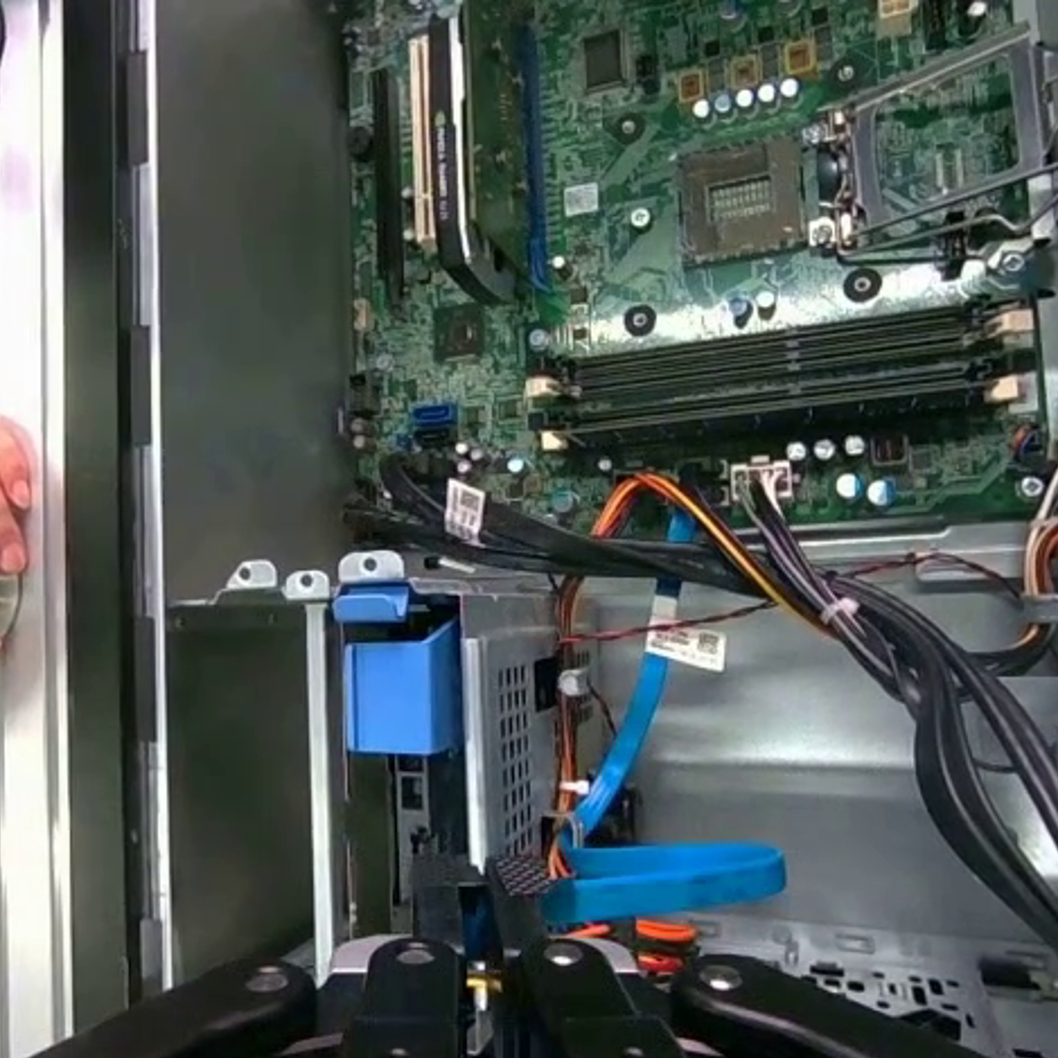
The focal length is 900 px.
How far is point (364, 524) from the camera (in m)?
0.333
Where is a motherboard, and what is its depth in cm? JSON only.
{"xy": [635, 258], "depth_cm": 33.5}
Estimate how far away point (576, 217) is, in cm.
34.5
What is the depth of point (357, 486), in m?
0.371
